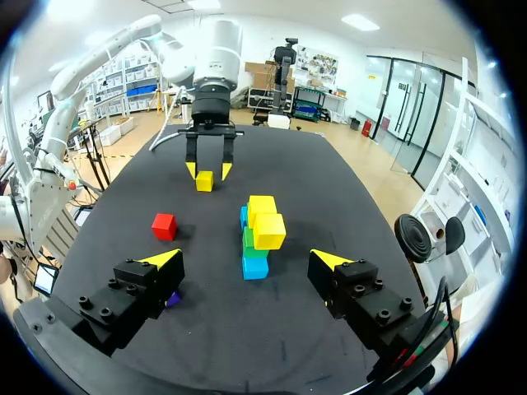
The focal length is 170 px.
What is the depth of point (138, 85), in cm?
322.8
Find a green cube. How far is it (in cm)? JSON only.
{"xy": [249, 253], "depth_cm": 20.4}
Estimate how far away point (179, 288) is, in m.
0.191
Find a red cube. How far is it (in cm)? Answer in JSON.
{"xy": [163, 226], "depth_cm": 23.3}
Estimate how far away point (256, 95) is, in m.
3.392
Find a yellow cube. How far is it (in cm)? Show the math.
Position in the image: (269, 226)
Opposite edges: (269, 214), (269, 249)
Size in pixels = 249 - 214 = 35 px
Real size: about 4.0 cm
Depth = focal length * real size / size in pixels = 170 * 4.0 / 35 = 19.4 cm
